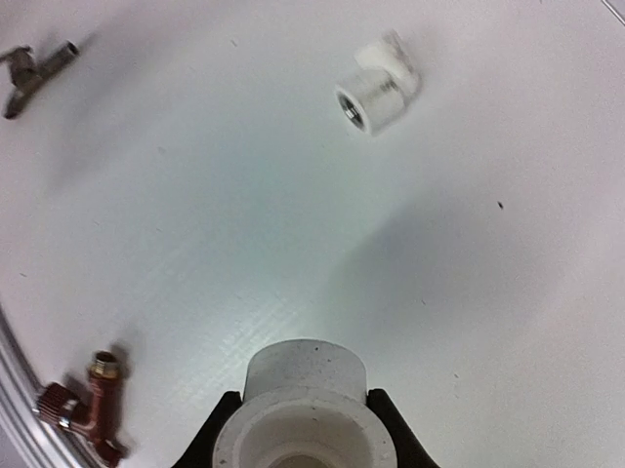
### From this vantage point, how far off is the spot at pixel [62, 279]?
about 233 millimetres

### Estimate the camera's range to the spot at pixel [145, 289].
about 224 millimetres

### Determine the distance from the spot at pixel [62, 279] to the spot at pixel [145, 289].
about 90 millimetres

### Please compare the spot at pixel [181, 347] and the spot at pixel [52, 21] and say which is nearer to the camera.
the spot at pixel [181, 347]

### the depth at the spot at pixel [440, 216]?
about 208 millimetres

### Ranking the spot at pixel [134, 135] and the spot at pixel [502, 279] by distance from the camera, which comes out farther?
the spot at pixel [134, 135]

### How much is the distance from the spot at pixel [440, 216] to the spot at pixel [181, 347]?
about 199 millimetres

